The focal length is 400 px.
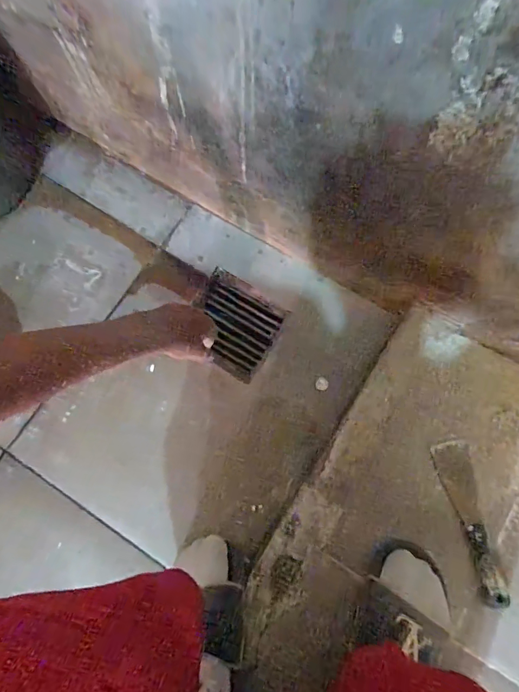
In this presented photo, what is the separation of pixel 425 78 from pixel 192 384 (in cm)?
49.6

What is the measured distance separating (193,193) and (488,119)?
484 mm

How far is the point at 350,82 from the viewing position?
329 millimetres

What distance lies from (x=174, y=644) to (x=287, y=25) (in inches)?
19.61

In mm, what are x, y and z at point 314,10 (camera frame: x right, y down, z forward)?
(40, -242, 291)

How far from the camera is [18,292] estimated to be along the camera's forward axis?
694 mm

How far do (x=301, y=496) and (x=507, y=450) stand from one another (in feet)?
0.95

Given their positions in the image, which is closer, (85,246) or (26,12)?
(26,12)

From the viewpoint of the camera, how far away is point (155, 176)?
0.71 metres

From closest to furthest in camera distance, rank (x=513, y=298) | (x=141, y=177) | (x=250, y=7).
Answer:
(x=250, y=7), (x=513, y=298), (x=141, y=177)

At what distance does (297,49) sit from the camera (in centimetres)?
32.7

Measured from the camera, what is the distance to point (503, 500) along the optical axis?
1.786 ft

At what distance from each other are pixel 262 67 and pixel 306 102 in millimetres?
49

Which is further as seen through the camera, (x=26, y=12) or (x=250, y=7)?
(x=26, y=12)

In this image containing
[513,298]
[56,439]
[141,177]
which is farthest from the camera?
[141,177]

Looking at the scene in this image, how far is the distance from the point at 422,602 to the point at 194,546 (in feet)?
1.00

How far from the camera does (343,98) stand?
346 millimetres

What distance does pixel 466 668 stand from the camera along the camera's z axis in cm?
50.1

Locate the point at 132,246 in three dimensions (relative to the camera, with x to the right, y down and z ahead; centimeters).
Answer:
(-21.8, -17.1, 69.3)

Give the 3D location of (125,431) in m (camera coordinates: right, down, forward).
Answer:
(-0.212, 0.135, 0.640)

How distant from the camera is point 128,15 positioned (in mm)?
398

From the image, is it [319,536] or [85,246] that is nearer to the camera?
[319,536]

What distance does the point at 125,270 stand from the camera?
0.68 m
